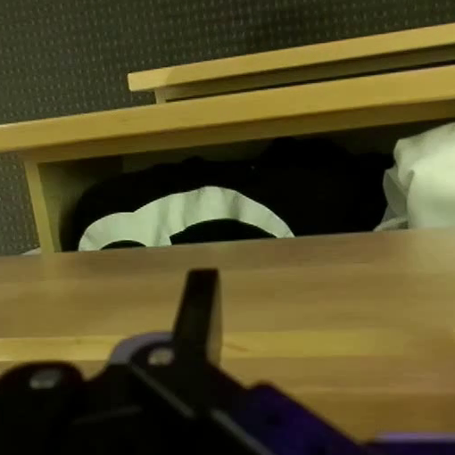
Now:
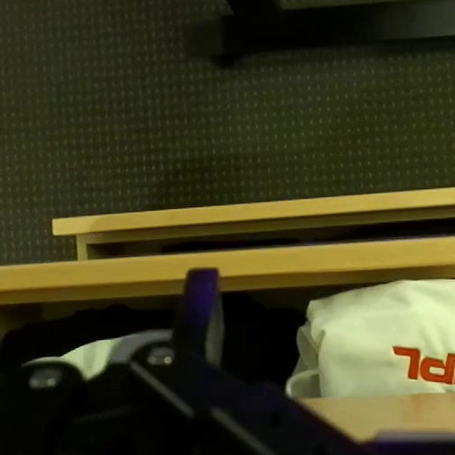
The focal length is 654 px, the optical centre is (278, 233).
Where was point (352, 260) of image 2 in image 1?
[448, 87]
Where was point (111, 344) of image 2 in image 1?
[185, 198]
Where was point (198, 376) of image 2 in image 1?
on the gripper
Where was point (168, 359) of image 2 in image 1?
on the gripper
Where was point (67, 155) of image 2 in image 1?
[153, 16]
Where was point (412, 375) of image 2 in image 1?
out of view
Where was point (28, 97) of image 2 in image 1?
out of view
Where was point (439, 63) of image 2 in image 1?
out of view
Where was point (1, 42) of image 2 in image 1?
out of view
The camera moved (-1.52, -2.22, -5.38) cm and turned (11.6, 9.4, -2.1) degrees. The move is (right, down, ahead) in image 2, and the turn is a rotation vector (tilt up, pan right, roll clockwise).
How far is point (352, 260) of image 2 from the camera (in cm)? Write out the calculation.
Same point in image 1: (448, 87)
Lens distortion: small
Without the rotation = (448, 87) rotated by (-11.6, -9.4, 2.1) degrees = (337, 228)
Shift in y = 228 - 260 = -32 px
Pixels from centre = 228 - 233 = -5 px
Depth = (focal length * move down - pixels from centre * move ahead) / shift = (654 * (-2.22) - (-5) * (-5.38)) / (-32) = (-1451.88 - 26.9) / (-32) = -1478.78 / (-32) = 46.2 cm
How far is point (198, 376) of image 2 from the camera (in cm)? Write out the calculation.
Same point in image 1: it moves with the camera, so can't triangulate
Depth ≈ 10.9 cm
